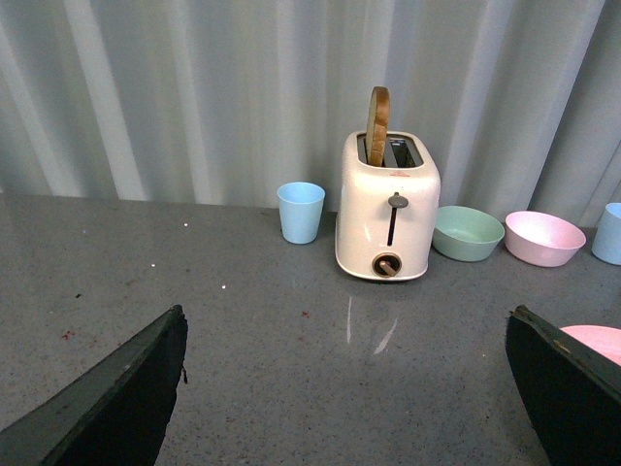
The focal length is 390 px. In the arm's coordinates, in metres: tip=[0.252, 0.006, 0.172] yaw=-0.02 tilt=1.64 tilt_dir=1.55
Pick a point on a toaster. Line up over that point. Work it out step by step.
Toaster: pixel (389, 201)
Spot straight below the gripper: below the image
Gap right in the image: about 0.090 m
Gap up in the image: about 0.351 m
Image right, in the arm's axes = (cos(yaw), sin(yaw)) = (cos(-0.02), sin(-0.02)) = (1.000, -0.020)
Image up, in the arm's axes = (-sin(yaw), cos(yaw)) = (0.020, 1.000)
Move = gap right * image right + gap up * image up = 0.090 * (1.000, -0.020) + 0.351 * (0.020, 1.000) = (0.097, 0.349) m
Goal = tip + move = (0.252, 0.006) + (0.097, 0.349) = (0.349, 0.355) m
Length of the move = sqrt(0.097^2 + 0.349^2) = 0.362 m
Already lined up (within 0.02 m)? 0.362 >= 0.02, so no
